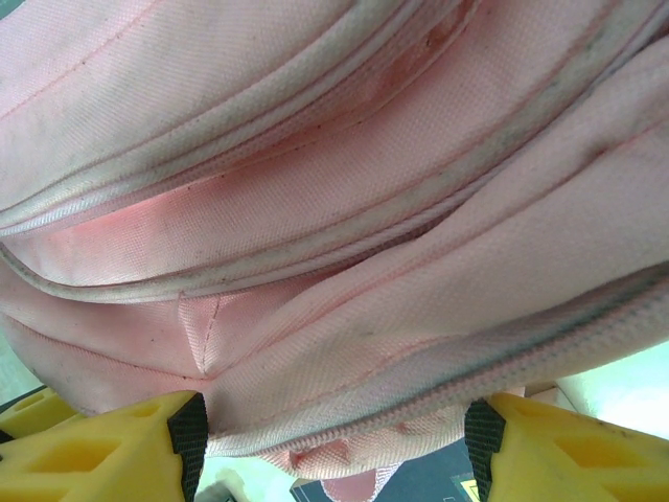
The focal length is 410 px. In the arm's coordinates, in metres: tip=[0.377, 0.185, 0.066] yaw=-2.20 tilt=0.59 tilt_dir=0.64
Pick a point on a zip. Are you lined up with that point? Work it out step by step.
Zip: pixel (418, 403)
Where the gripper would land: (337, 410)
Gap right in the picture ≈ 0.020 m
Gap up in the picture ≈ 0.011 m
Picture right, in the arm's axes = (cos(yaw), sin(yaw)) = (cos(-2.20), sin(-2.20)) = (-0.589, -0.808)
Picture up, in the arm's axes = (-sin(yaw), cos(yaw)) = (0.808, -0.589)
Move = gap right * picture right + gap up * picture up = 0.020 * (-0.589, -0.808) + 0.011 * (0.808, -0.589) = (-0.003, -0.023) m
Target = tip + move = (0.377, 0.185) + (-0.003, -0.023) = (0.374, 0.162) m
Distance to move = sqrt((-0.003)^2 + (-0.023)^2) = 0.023 m
Lined up (within 0.02 m)? 0.023 >= 0.02, so no
